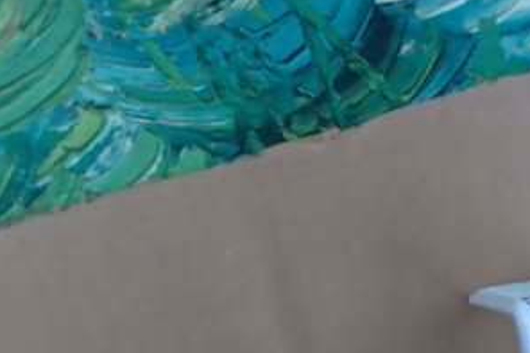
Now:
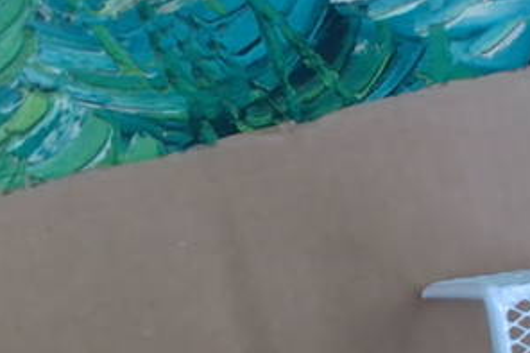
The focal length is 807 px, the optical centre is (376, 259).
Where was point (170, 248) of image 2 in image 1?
[218, 257]
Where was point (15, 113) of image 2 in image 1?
[71, 131]
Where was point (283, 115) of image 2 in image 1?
[328, 122]
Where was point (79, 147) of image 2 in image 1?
[132, 162]
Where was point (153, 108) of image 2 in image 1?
[201, 120]
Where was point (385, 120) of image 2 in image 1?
[432, 123]
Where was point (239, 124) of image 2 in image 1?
[284, 132]
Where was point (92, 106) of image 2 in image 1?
[143, 121]
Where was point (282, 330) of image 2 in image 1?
[327, 337]
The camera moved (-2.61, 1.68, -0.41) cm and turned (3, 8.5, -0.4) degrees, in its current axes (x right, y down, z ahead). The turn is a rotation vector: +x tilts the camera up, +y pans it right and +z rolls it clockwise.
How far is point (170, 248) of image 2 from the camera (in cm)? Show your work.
Same point in image 1: (218, 257)
Lens distortion: small
Without the rotation = (218, 257) rotated by (-3, -8.5, 0.4) degrees = (89, 299)
Disparity in x = 89 - 170 = -81 px
Pixels from centre = 89 - 376 = -287 px
Depth = (focal length * move right - pixels from centre * move ahead) / disparity = (807 * (-2.61) - (-287) * (-0.41)) / (-81) = (-2106.27 - 117.67) / (-81) = -2223.94 / (-81) = 27.5 cm
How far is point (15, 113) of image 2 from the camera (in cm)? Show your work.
Same point in image 1: (71, 131)
Lens distortion: small
Without the rotation = (71, 131) rotated by (-3, -8.5, 0.4) degrees = (-71, 164)
Disparity in x = -71 - 15 = -86 px
Pixels from centre = -71 - 376 = -447 px
Depth = (focal length * move right - pixels from centre * move ahead) / disparity = (807 * (-2.61) - (-447) * (-0.41)) / (-86) = (-2106.27 - 183.27) / (-86) = -2289.54 / (-86) = 26.6 cm
